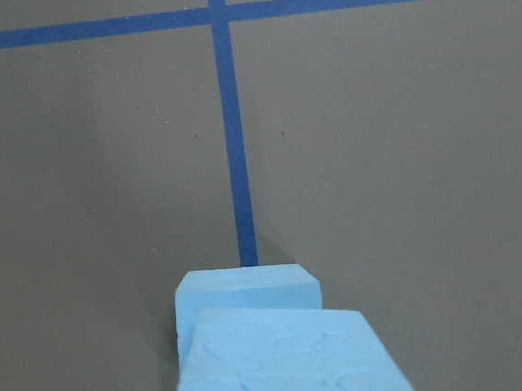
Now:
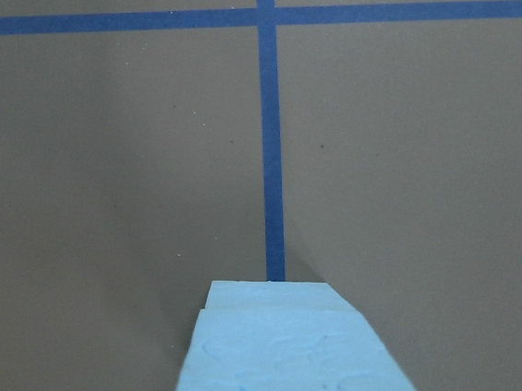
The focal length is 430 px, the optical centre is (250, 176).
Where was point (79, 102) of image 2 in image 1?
[45, 111]
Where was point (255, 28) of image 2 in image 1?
[209, 26]
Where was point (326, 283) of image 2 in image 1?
[297, 264]
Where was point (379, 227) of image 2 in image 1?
[343, 206]
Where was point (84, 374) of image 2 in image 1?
[72, 373]
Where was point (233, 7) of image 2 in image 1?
[186, 8]
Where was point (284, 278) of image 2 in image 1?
[256, 262]
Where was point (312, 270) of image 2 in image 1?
[283, 252]
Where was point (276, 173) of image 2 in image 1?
[241, 163]
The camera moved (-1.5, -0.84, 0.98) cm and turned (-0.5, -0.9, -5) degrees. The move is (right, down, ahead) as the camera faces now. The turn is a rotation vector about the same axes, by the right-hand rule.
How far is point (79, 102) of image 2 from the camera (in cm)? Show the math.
In image 1: (45, 111)
Lens distortion: small
With the camera's turn undone = (45, 111) rotated by (0.5, 0.9, 5) degrees = (59, 90)
Shift in x = 59 - 79 = -20 px
Pixels from centre = 59 - 250 = -191 px
Depth = (focal length * move right - pixels from centre * move ahead) / shift = (430 * (-1.5) - (-191) * 0.98) / (-20) = (-645 - (-187.18)) / (-20) = -457.82 / (-20) = 22.9 cm
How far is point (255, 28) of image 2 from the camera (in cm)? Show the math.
In image 1: (209, 26)
Lens distortion: small
With the camera's turn undone = (209, 26) rotated by (0.5, 0.9, 5) degrees = (229, 19)
Shift in x = 229 - 255 = -26 px
Pixels from centre = 229 - 250 = -21 px
Depth = (focal length * move right - pixels from centre * move ahead) / shift = (430 * (-1.5) - (-21) * 0.98) / (-26) = (-645 - (-20.58)) / (-26) = -624.42 / (-26) = 24.0 cm
